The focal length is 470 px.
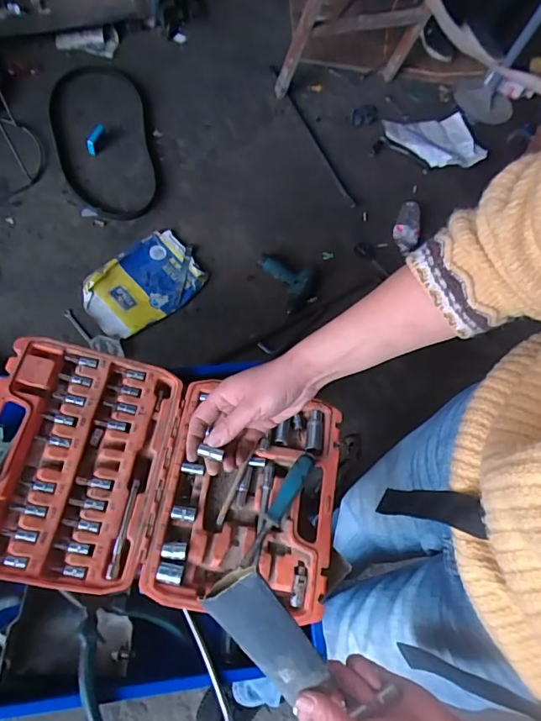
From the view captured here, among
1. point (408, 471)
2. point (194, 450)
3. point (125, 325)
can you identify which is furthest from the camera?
point (125, 325)

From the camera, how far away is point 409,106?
1.768 meters

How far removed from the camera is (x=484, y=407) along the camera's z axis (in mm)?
416

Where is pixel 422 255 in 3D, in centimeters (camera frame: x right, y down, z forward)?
(12.8, -8.8, 40.0)

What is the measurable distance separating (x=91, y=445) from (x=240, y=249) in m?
1.027

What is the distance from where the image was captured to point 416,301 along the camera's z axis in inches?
15.75

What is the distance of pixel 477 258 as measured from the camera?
35.9 cm

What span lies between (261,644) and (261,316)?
42.52 inches

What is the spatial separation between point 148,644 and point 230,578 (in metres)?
0.216

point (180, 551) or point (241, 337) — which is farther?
point (241, 337)

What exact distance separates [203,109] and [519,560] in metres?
1.485

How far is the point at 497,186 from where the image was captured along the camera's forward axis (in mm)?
344

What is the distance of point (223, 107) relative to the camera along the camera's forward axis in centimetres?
144.5

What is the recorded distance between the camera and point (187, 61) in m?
1.466

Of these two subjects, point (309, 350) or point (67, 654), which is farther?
point (67, 654)

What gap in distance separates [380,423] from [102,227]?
0.958m

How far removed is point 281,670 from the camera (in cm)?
37.6

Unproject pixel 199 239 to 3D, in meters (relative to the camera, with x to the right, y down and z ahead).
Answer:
(-0.209, -0.356, 1.401)

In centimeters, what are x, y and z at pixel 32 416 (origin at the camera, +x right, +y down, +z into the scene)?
(-25.0, 5.9, 49.8)

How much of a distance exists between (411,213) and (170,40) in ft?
3.066

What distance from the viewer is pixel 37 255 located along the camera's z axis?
4.312ft

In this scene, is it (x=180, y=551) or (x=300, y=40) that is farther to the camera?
(x=300, y=40)

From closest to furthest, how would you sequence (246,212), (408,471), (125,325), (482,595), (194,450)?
1. (482,595)
2. (194,450)
3. (408,471)
4. (125,325)
5. (246,212)
